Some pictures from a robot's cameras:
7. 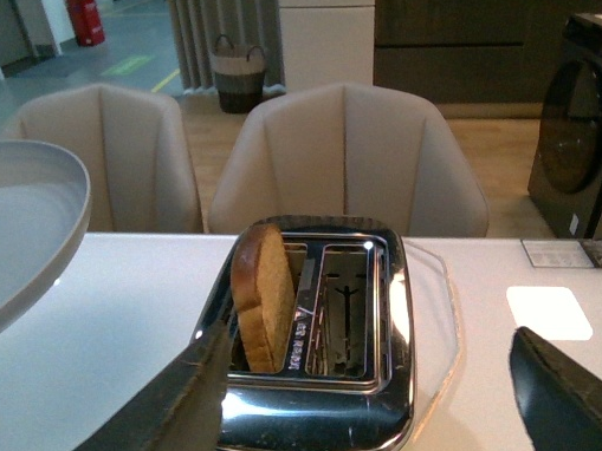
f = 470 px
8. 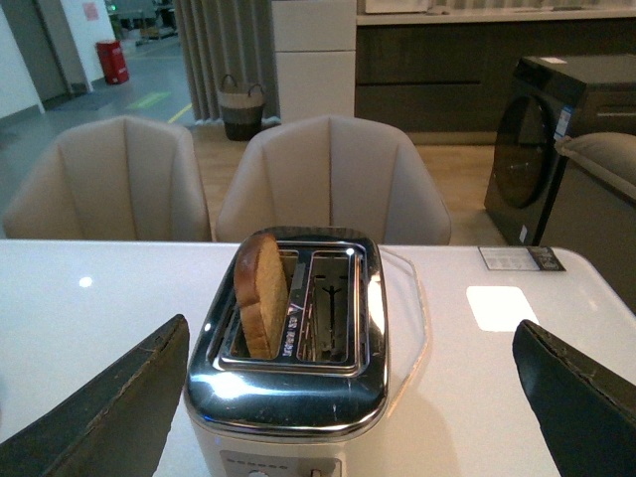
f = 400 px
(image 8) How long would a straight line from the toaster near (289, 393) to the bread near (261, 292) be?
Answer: ~0.086 m
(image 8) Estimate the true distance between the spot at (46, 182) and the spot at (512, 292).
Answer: About 1.007 m apart.
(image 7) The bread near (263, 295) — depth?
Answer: Estimated at 0.323 m.
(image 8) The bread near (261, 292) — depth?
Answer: It's about 0.324 m away.
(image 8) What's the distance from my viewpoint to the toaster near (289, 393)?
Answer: Roughly 0.271 m.
